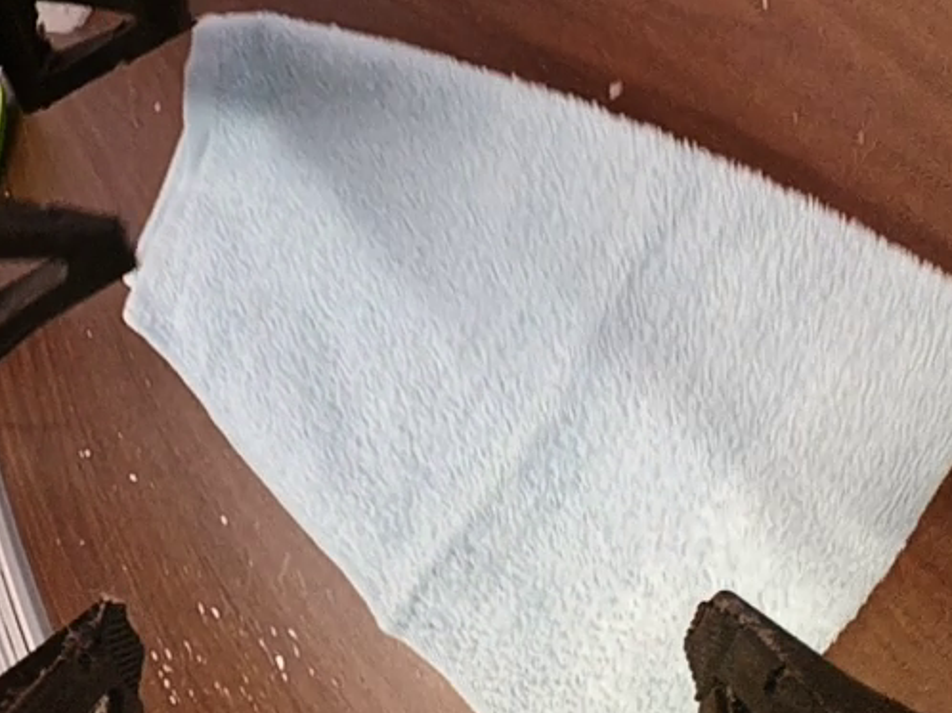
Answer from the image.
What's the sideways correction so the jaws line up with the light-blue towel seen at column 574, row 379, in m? 0.041 m right to line up with the light-blue towel seen at column 574, row 379.
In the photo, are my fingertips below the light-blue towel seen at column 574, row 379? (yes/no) Yes.
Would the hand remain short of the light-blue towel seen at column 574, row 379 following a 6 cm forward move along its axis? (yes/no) yes
